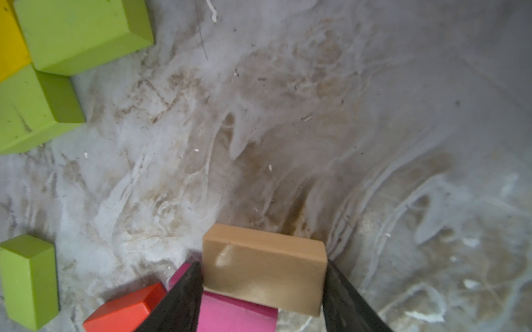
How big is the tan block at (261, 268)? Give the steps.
Actual span ~ 5.7 cm
Opposite edges: (202, 258), (324, 279)
Span in the image = sqrt((324 - 202)**2 + (279 - 258)**2) = 124 px
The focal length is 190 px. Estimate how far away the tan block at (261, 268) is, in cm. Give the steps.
Distance = focal length * actual span / span in the image = 190 * 5.7 / 124 = 8.7 cm
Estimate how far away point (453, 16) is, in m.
0.068
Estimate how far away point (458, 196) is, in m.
0.078
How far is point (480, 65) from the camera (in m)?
0.069
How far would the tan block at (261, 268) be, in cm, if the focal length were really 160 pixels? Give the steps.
Distance = focal length * actual span / span in the image = 160 * 5.7 / 124 = 7.4 cm
